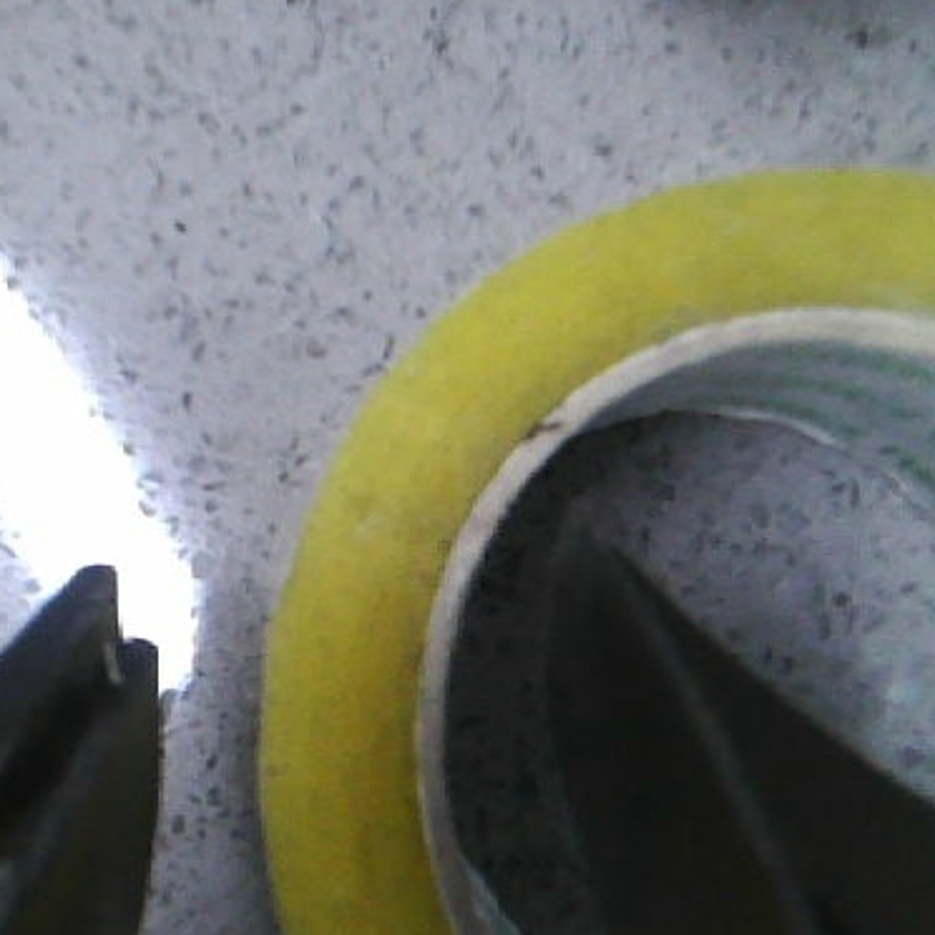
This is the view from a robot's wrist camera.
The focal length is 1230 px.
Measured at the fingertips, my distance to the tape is 0.059 metres.
